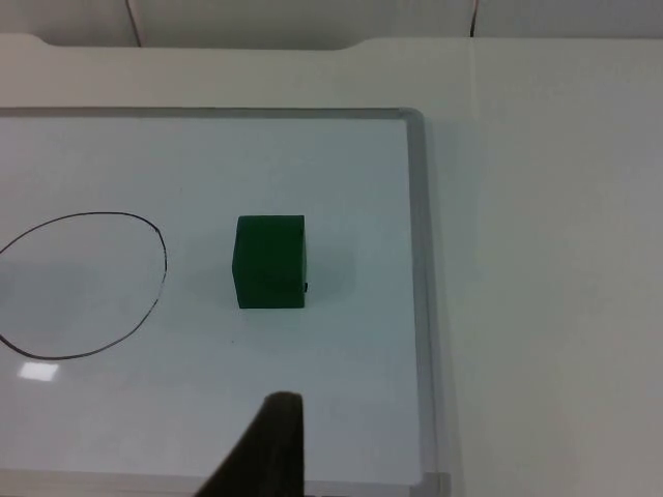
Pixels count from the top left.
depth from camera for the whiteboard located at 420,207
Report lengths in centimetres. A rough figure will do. Looks like 54 cm.
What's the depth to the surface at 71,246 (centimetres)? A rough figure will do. Somewhere near 52 cm.
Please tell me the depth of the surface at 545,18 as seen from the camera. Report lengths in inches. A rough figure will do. Estimated at 28 in.
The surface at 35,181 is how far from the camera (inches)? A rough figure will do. Close to 23 in.
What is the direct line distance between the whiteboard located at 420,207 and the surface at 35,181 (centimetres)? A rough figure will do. About 35 cm.
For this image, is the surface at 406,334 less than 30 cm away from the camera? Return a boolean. false
